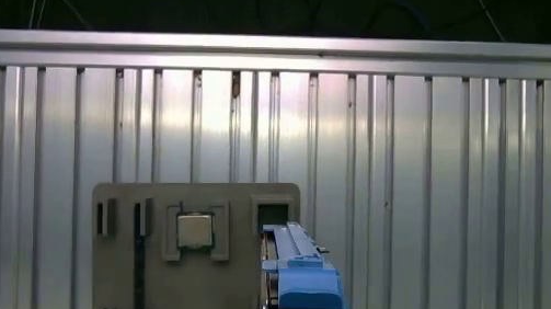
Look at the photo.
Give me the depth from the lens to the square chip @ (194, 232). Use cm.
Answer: 42.0 cm.
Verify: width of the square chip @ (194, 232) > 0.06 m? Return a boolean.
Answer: False
